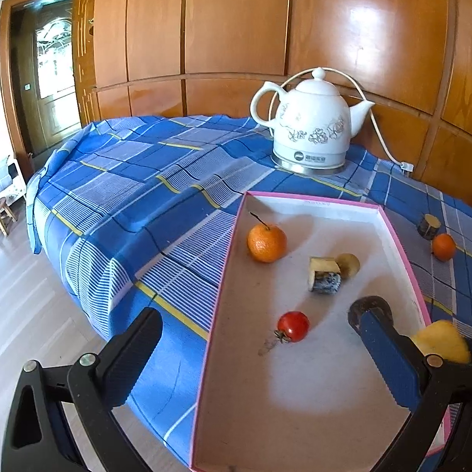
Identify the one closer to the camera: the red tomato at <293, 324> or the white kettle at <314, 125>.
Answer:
the red tomato
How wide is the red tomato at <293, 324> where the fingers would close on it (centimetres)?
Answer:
2.6 cm
